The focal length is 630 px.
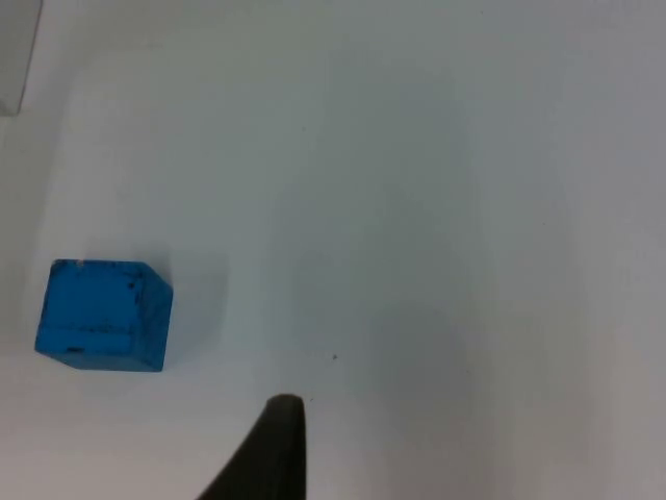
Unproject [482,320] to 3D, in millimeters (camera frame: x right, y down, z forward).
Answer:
(87, 30, 366)

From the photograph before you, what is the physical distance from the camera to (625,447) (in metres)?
0.34

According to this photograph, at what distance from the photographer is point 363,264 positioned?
1.251 feet

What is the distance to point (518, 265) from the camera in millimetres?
377

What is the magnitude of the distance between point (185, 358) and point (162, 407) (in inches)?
1.16

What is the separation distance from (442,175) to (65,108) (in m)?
0.26

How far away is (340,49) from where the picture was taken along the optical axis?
43.7 cm

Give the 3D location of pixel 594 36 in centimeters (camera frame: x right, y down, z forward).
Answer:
(17.7, -15.6, 43.2)

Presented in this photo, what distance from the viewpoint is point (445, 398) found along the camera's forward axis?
0.35 meters

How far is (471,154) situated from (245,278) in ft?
0.54

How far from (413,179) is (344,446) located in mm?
168

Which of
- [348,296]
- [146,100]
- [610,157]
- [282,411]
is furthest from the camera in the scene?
[146,100]

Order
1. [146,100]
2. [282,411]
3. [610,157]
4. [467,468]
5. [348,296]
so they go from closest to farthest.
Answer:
[282,411]
[467,468]
[348,296]
[610,157]
[146,100]

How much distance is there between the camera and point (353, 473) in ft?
1.11

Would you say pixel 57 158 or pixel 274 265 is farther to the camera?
pixel 57 158

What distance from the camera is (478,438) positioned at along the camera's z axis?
0.34 m

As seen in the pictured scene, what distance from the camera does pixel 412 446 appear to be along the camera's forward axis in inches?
13.51

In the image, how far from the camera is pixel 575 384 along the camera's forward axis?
351mm

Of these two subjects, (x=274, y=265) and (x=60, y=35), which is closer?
(x=274, y=265)

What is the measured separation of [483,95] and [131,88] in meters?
0.24

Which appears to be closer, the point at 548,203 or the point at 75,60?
the point at 548,203

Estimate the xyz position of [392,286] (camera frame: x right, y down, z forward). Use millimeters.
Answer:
(36, 11, 376)

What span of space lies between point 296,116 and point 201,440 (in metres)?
0.21
